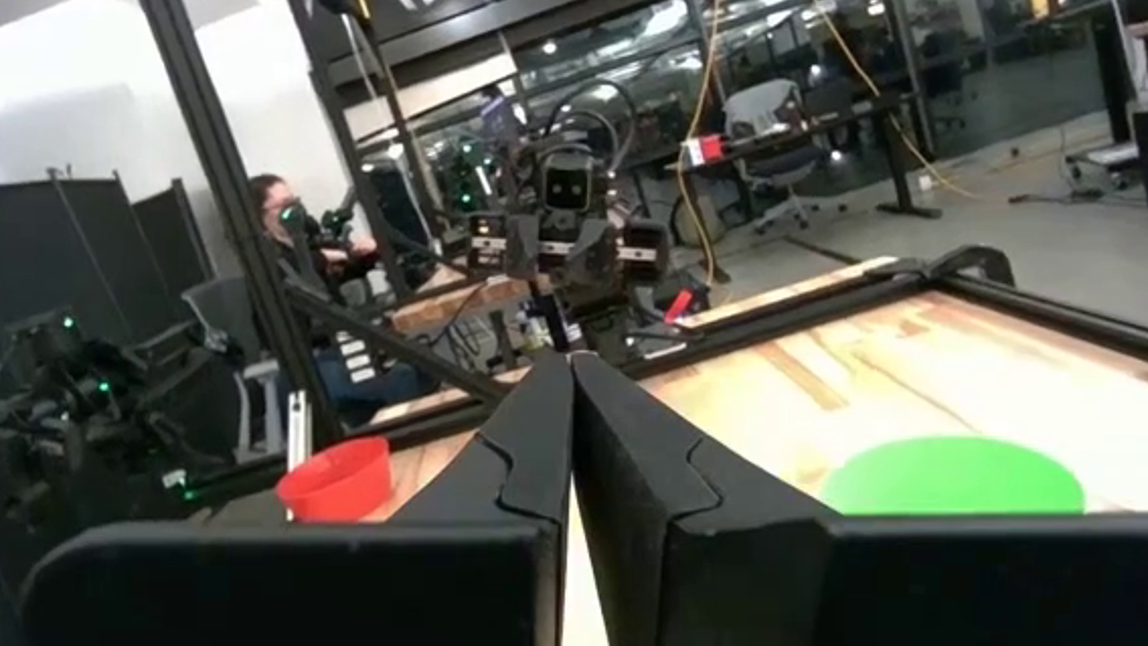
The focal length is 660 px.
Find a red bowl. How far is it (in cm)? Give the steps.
Pixel: (333, 491)
Edge pixels: (292, 510), (390, 461)
Apparent size = √((390 − 292)² + (510 − 461)²) = 110 px
True size ≈ 10.3 cm
Depth = focal length × true size ÷ apparent size = 660 × 10.3 ÷ 110 = 61.8 cm
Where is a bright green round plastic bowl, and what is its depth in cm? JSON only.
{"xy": [940, 474], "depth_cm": 37.9}
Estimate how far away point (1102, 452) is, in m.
0.39
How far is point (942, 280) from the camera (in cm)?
71.2
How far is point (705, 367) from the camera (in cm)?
73.6
